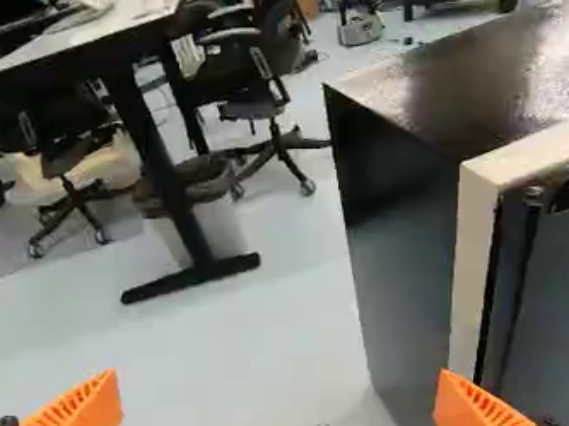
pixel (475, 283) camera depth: 0.40 meters
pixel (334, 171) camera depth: 2.05 meters
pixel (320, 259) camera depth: 1.52 meters
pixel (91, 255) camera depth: 1.94 meters
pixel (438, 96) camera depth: 0.49 meters
